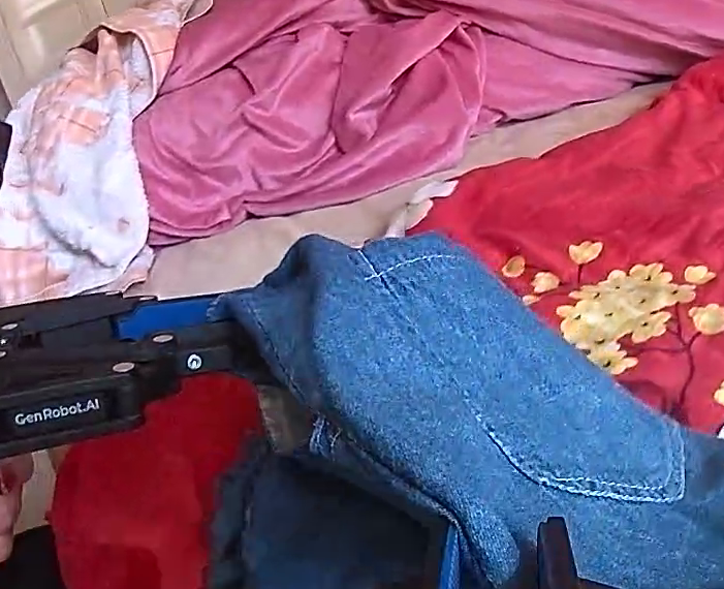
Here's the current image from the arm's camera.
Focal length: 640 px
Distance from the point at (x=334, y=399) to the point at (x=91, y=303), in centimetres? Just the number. 15.7
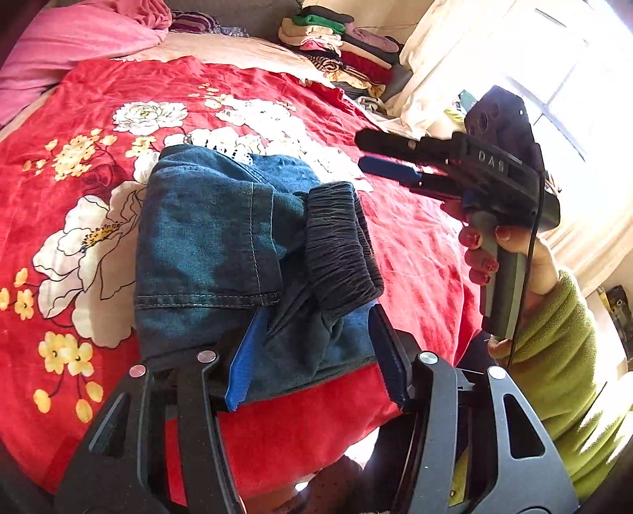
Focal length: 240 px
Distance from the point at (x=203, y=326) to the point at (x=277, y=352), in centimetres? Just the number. 4.5
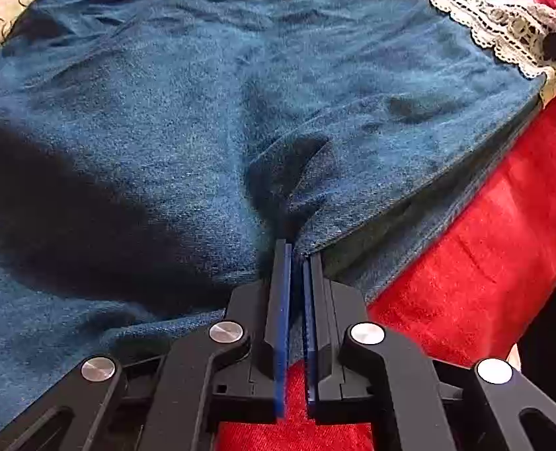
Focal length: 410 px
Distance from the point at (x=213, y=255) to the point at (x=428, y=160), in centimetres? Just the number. 8.8
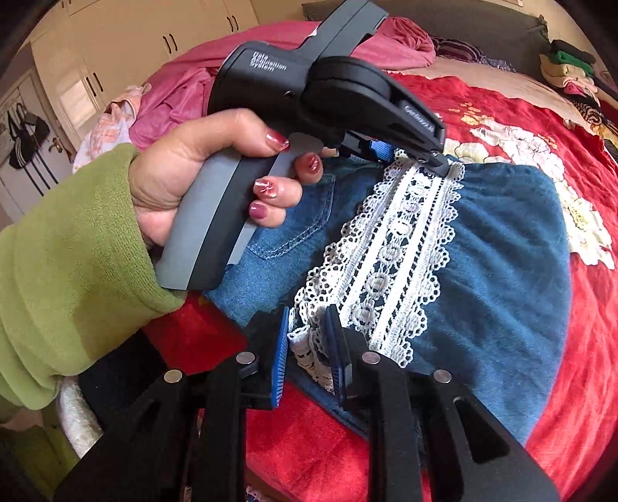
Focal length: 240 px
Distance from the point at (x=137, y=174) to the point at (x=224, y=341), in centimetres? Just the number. 12.1
